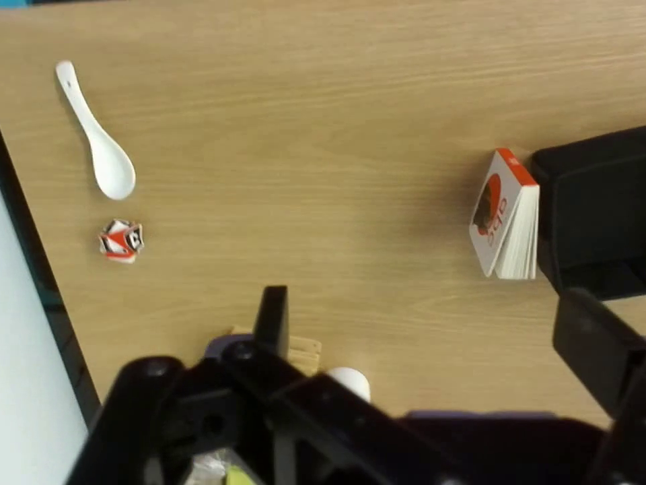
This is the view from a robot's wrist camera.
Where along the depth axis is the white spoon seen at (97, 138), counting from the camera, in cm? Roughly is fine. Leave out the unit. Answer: 52
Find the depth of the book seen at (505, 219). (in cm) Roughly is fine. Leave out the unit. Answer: 41
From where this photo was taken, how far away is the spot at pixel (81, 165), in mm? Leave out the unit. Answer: 543
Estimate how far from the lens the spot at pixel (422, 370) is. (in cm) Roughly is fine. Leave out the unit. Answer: 62
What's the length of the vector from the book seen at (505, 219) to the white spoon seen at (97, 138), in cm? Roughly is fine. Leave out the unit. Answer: 41
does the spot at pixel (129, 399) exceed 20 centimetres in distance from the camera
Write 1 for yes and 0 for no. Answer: 0
